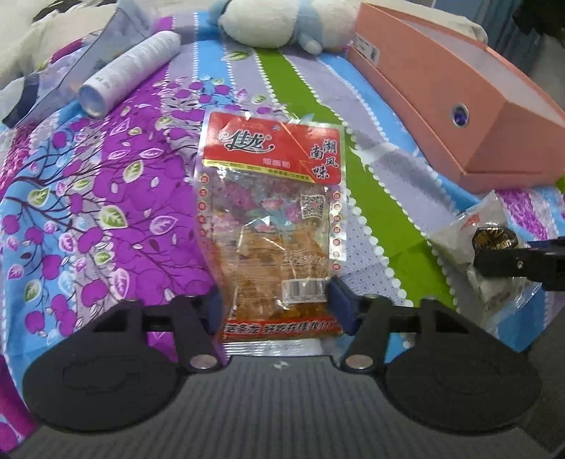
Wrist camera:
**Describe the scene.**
A dark gripper reaches over a colourful striped and floral cloth, with a clear and red food packet between its jaws. A pinkish box and part of another gripper holding a small clear packet are on the right. A white cylinder and a pale plush-looking item lie towards the back.

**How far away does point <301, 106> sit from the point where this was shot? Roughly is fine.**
29 centimeters

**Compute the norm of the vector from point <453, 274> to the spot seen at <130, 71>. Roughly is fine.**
44 centimeters

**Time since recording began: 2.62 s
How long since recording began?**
It has been 2.62 s since recording began.

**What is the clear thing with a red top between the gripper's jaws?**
A plastic snack packet

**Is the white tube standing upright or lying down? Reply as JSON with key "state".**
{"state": "lying down"}

